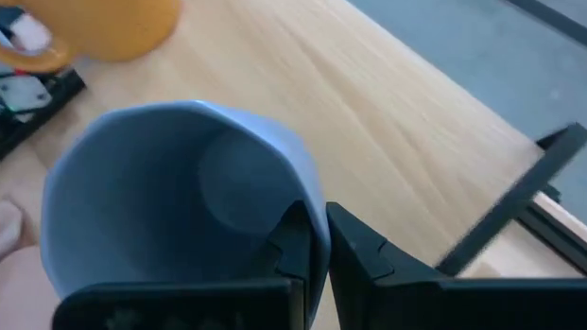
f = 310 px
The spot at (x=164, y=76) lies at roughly 0.238 metres from the camera.
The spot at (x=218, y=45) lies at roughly 0.238 metres from the camera.
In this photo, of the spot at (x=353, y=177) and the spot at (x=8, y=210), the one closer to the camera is the spot at (x=353, y=177).
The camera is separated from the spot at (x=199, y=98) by 0.227 metres.
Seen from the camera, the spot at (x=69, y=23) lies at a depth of 0.206 metres.
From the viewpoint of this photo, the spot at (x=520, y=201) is 0.152 metres away.
